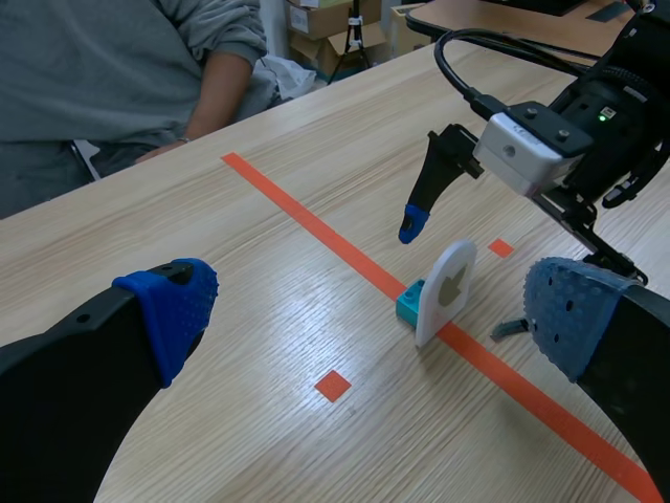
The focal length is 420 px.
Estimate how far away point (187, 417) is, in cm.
29.6
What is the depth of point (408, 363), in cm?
32.1
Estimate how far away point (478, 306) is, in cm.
35.6
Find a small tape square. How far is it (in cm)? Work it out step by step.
Location: (333, 385)
Endpoints: (324, 377), (342, 395)
Size in the image = √((342 − 324)² + (395 − 377)²) = 25 px
Physical size ≈ 1.9 cm
Distance = focal length × physical size ÷ size in the image = 420 × 1.9 ÷ 25 = 31.9 cm
